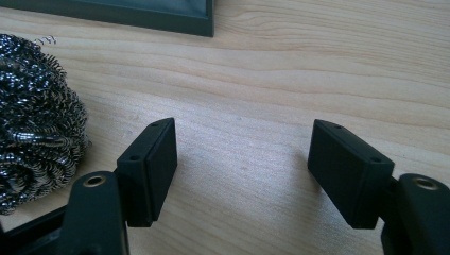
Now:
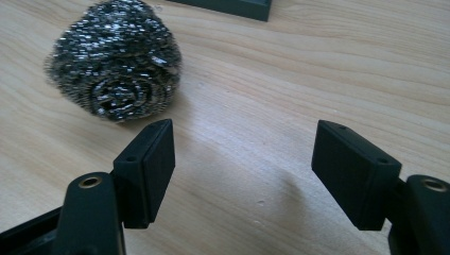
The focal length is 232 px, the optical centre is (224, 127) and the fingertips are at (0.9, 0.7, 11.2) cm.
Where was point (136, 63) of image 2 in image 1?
out of view
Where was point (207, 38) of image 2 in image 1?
[139, 66]
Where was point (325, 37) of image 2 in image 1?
[283, 51]
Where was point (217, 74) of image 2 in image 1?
[148, 115]
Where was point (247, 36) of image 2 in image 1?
[189, 59]
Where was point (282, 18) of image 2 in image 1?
[231, 31]
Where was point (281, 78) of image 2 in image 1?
[231, 111]
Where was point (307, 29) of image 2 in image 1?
[261, 42]
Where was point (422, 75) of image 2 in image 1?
[399, 90]
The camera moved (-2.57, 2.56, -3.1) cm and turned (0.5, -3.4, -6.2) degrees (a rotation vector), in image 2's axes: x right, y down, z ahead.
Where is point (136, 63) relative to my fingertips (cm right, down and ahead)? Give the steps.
Match in image 1: out of view, so can't triangulate
Estimated depth ≈ 10.0 cm
Right of the camera = (x − centre x) × depth ÷ focal length = (136 − 224) × 10.0 ÷ 232 = -3.8 cm
Down from the camera = (y − centre y) × depth ÷ focal length = (63 − 127) × 10.0 ÷ 232 = -2.8 cm
From the fingertips = (right, down, depth) − fingertips = (-3.8, -2.8, 10.0) − (0.9, 0.7, 11.2) = (-4.7, -3.5, -1.2) cm
Would closing now pinch that exact spot? no
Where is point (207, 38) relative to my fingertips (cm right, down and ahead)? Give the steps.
Match in image 1: (139, 66)
Lens distortion: small
Without the rotation = (139, 66) rotated by (-0.5, 3.4, 6.2) degrees = (161, 61)
Disparity in x = 161 − 207 = -46 px
Pixels from centre = 161 − 224 = -63 px
Depth = (focal length × move right − pixels from centre × move ahead) ÷ disparity = (232 × (-2.57) − (-63) × (-3.1)) ÷ (-46) = (-596.24 − 195.3) ÷ (-46) = -791.54 ÷ (-46) = 17.2 cm
Right of the camera = (x − centre x) × depth ÷ focal length = (207 − 224) × 17.2 ÷ 232 = -1.3 cm
Down from the camera = (y − centre y) × depth ÷ focal length = (38 − 127) × 17.2 ÷ 232 = -6.6 cm
From the fingertips = (right, down, depth) − fingertips = (-1.3, -6.6, 17.2) − (0.9, 0.7, 11.2) = (-2.2, -7.3, 6.0) cm
Would closing now pinch that exact spot? no
